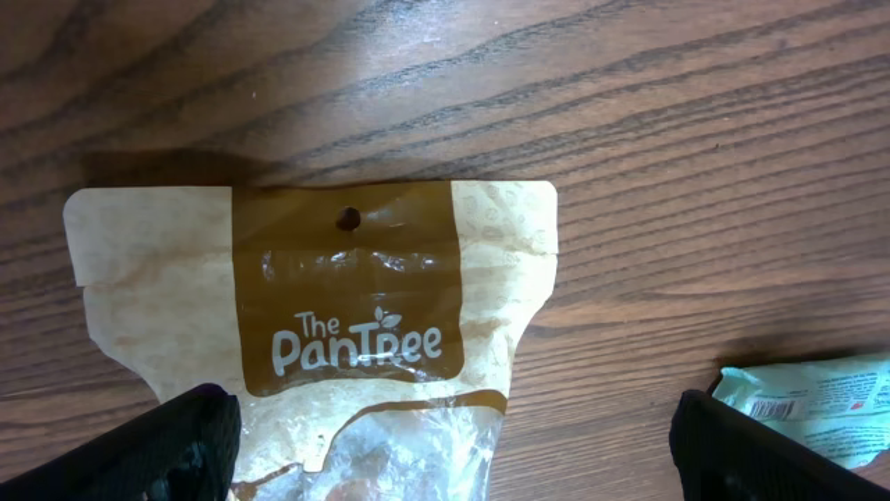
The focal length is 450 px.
(1) In the gripper's frame, what is the left/right and up/down move toward the barcode? (Unit: millimetres)
Solution: right 168, down 105
(2) Can you tell me the distance from the gripper's fingers to the packet near <344, 299>? (Unit: millimetres) Number only.
Solution: 56
(3) how far forward must the claw go to be level with the barcode
(Unit: millimetres) Number only.
Solution: 103
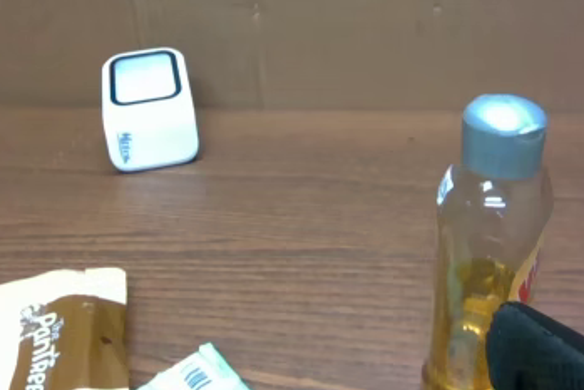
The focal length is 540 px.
(4) In the gripper's frame, what is the left/right and up/down move toward the barcode? (Unit: millimetres)
Solution: left 17, down 169
(5) how far forward must the claw go to be level with the barcode
(Unit: millimetres) Number only.
Solution: 133
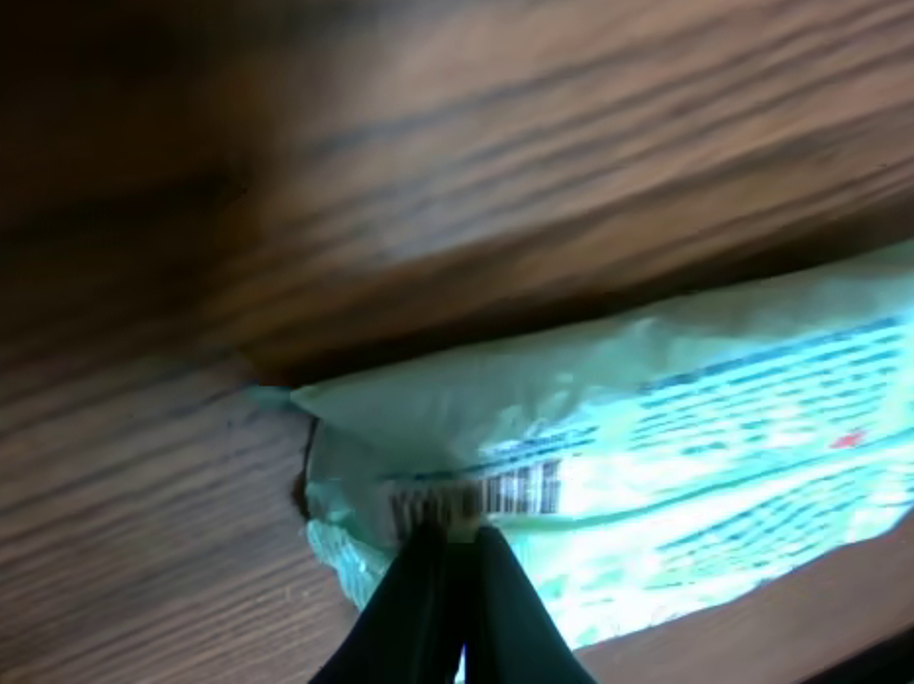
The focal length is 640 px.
(6) In the gripper's frame, what is the left/right and up/down move toward the barcode? (Unit: millimetres)
Solution: right 1, up 10
(7) how far forward must the claw go to be level with the small pale green packet
(Unit: millimetres) Number only.
Solution: 7
